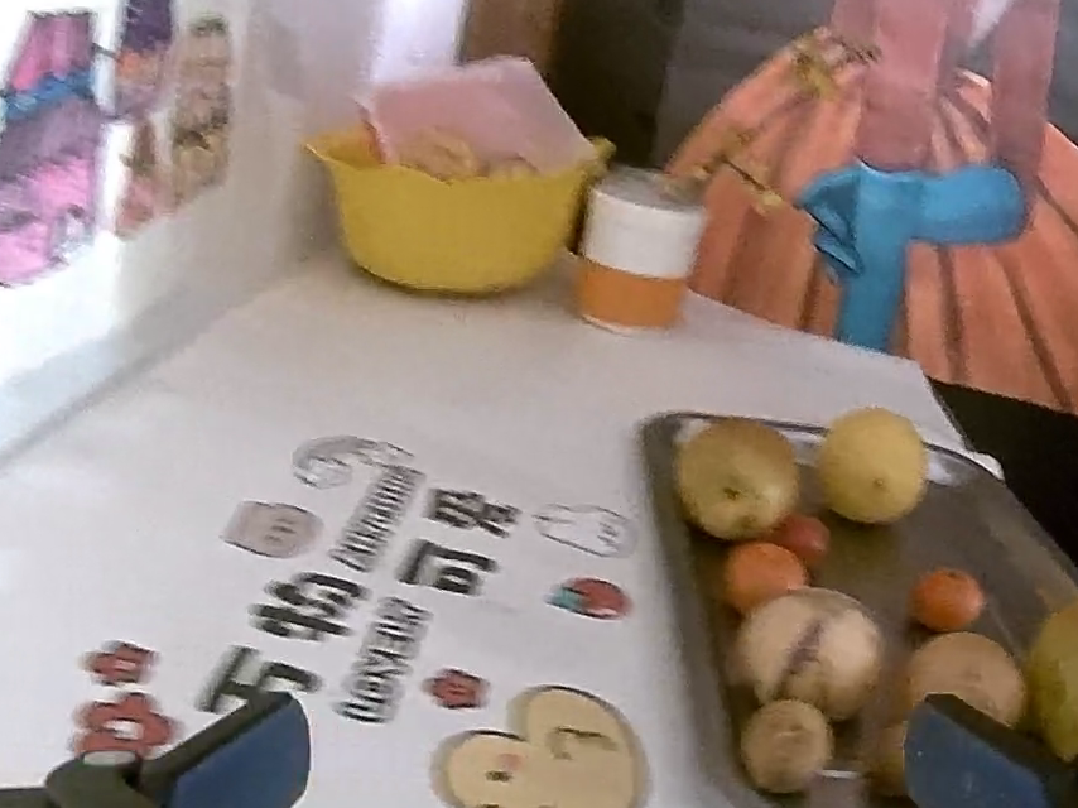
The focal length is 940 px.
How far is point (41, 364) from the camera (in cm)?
36.4
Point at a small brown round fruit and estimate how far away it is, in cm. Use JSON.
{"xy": [785, 746], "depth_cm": 27.0}
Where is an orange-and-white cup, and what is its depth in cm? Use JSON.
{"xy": [645, 222], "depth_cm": 62.1}
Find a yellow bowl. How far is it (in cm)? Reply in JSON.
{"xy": [490, 234], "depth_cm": 60.6}
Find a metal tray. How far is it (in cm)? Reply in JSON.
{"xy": [967, 524], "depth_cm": 47.2}
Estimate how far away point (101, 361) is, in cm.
42.1
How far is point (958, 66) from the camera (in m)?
0.878
